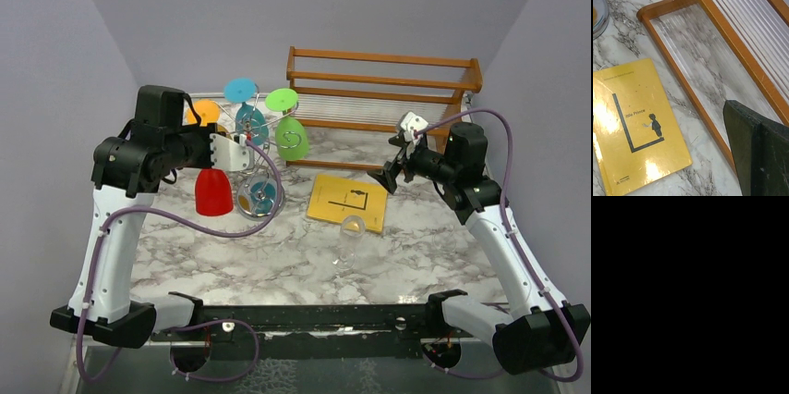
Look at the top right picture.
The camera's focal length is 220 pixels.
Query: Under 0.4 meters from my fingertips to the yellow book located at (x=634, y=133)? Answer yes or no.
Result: Yes
